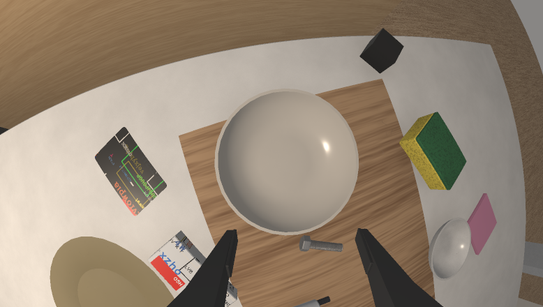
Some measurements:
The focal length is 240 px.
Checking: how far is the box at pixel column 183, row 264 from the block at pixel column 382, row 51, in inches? 12.6
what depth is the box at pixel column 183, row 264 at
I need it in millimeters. 205
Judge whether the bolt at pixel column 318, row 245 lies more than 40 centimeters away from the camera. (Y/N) N
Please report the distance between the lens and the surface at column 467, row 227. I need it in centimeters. 25.6
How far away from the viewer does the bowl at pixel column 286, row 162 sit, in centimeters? 25.1
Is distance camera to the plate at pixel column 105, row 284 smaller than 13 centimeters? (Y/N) N
